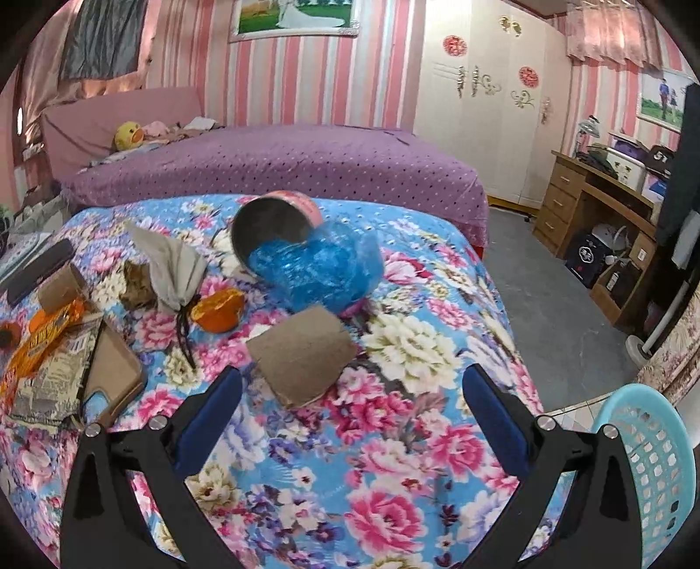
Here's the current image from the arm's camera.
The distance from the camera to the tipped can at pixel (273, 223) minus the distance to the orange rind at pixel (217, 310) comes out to 3.8 cm.
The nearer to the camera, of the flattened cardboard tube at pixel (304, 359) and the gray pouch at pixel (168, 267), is the flattened cardboard tube.
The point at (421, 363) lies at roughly 16.7 cm from the camera.
